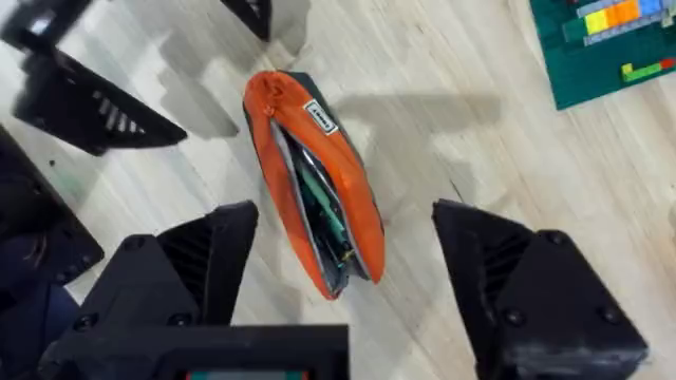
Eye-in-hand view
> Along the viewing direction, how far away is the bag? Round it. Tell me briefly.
I'd say 34 cm.
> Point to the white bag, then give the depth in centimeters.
I can't tell, because I don't see any white bag.
